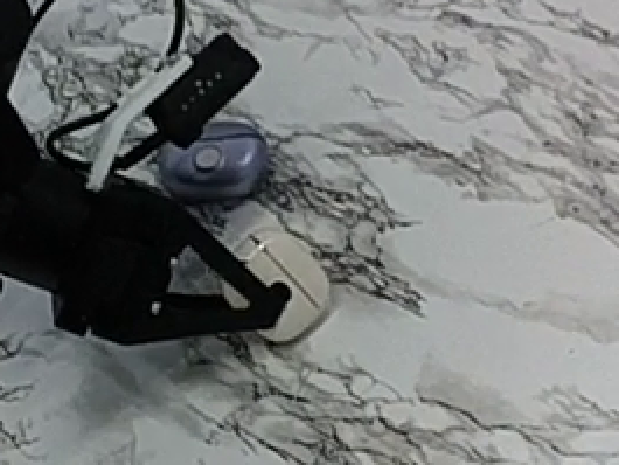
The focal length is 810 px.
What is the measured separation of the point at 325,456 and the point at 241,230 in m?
0.142

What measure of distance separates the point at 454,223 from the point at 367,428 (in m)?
0.128

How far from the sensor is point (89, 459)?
1.228ft

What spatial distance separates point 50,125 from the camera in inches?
20.31

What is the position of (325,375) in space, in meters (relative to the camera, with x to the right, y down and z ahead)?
(0.009, 0.070, 0.393)

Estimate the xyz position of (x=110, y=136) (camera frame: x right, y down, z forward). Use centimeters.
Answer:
(-8.5, -4.1, 33.7)

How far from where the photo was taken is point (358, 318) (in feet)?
1.342

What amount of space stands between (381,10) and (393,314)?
24.1 centimetres

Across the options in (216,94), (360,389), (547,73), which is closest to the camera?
(216,94)

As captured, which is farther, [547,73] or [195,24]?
[195,24]

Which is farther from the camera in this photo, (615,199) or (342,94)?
(342,94)

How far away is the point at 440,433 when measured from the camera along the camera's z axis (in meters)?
0.369

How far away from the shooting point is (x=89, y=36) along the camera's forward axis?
0.566 m

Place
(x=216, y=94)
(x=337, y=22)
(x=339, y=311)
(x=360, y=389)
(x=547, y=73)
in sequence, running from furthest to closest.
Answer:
(x=337, y=22)
(x=547, y=73)
(x=339, y=311)
(x=360, y=389)
(x=216, y=94)

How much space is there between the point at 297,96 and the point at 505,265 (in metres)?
0.175

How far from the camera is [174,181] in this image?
451 millimetres

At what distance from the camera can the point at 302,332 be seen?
407 millimetres

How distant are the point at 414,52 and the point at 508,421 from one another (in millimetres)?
258

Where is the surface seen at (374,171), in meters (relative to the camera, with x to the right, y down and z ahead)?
(0.038, -0.035, 0.465)

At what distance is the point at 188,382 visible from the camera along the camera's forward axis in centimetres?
39.6

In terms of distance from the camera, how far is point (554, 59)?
507 mm

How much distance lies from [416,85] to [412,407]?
217 mm

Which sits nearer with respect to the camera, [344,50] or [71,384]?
[71,384]
